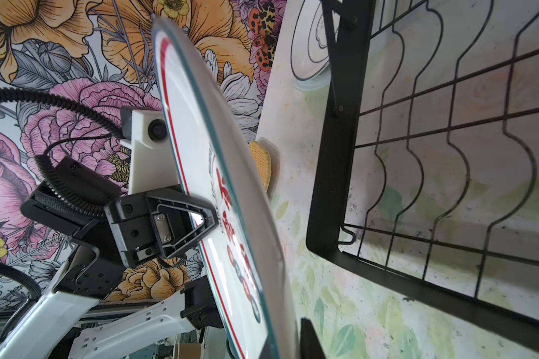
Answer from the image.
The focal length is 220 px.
Question: Left or right: which direction should I push the dish rack at [460, 202] to widen its gap from the photo's centre line?
(A) right
(B) left
Answer: (A)

Question: If the dish rack at [460, 202] were shoved to the left across the picture, would it head toward the edge or the middle?
(A) the middle
(B) the edge
Answer: (A)

